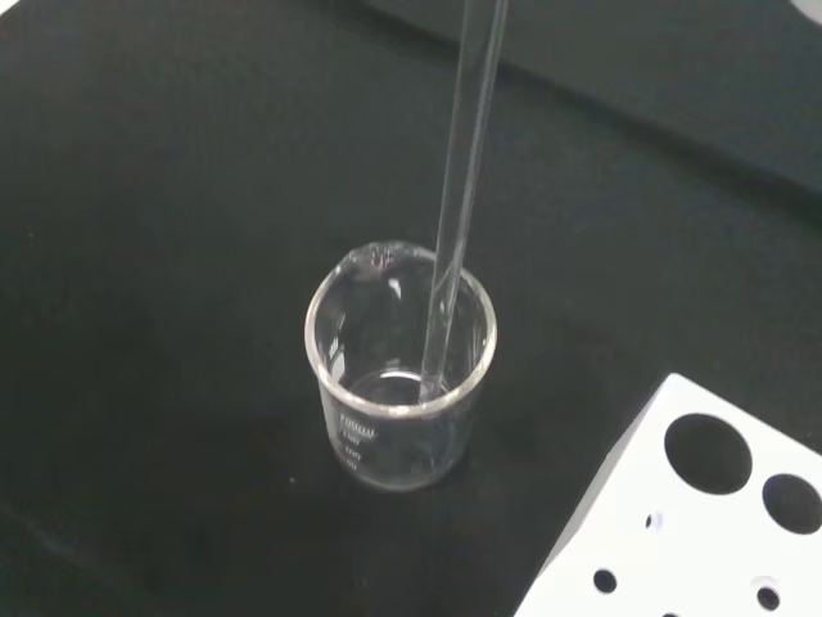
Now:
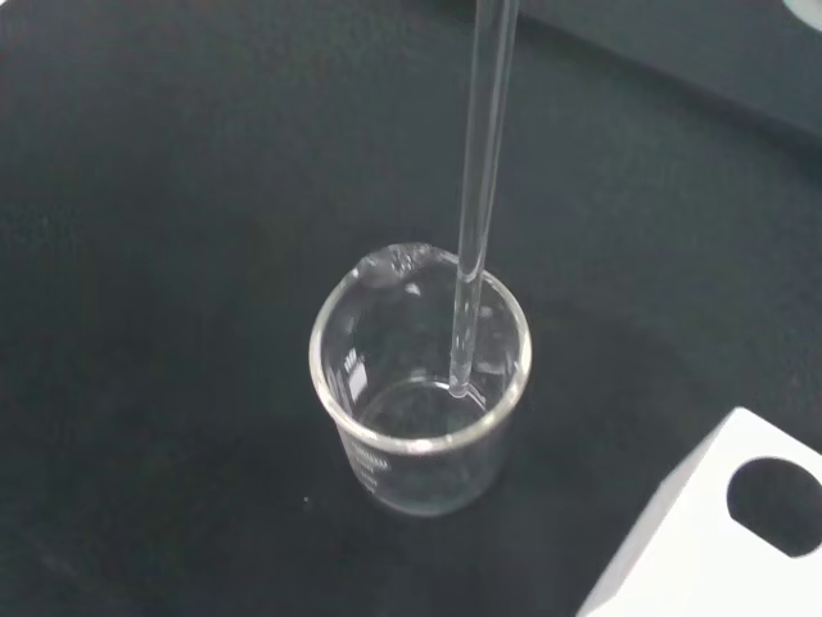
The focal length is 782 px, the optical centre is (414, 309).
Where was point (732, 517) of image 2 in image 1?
[669, 466]
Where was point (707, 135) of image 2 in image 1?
[638, 152]
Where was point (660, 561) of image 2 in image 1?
[609, 502]
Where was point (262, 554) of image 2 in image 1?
[254, 530]
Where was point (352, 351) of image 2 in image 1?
[335, 340]
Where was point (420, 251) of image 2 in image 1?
[396, 248]
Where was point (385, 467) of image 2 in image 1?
[371, 435]
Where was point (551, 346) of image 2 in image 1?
[508, 338]
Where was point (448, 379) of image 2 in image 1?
[420, 367]
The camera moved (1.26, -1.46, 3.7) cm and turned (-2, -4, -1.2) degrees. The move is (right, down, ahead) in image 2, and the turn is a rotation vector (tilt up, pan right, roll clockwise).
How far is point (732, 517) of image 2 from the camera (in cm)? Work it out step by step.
Match in image 1: (669, 466)
Lens distortion: small
Corrected for the turn = (669, 466) rotated by (2, 4, 1.2) degrees = (726, 447)
Parallax in y = 447 - 517 = -70 px
Pixels from centre = 447 - 309 = 138 px
Depth = (focal length · move down - pixels from centre · move ahead) / parallax = (782 · (-1.46) - 138 · 3.7) / (-70) = (-1141.72 - 510.6) / (-70) = -1652.32 / (-70) = 23.6 cm
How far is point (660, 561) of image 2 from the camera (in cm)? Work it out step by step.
Match in image 1: (609, 502)
Lens distortion: small
Corrected for the turn = (609, 502) rotated by (2, 4, 1.2) degrees = (662, 481)
Parallax in y = 481 - 561 = -80 px
Pixels from centre = 481 - 309 = 172 px
Depth = (focal length · move down - pixels from centre · move ahead) / parallax = (782 · (-1.46) - 172 · 3.7) / (-80) = (-1141.72 - 636.4) / (-80) = -1778.12 / (-80) = 22.2 cm
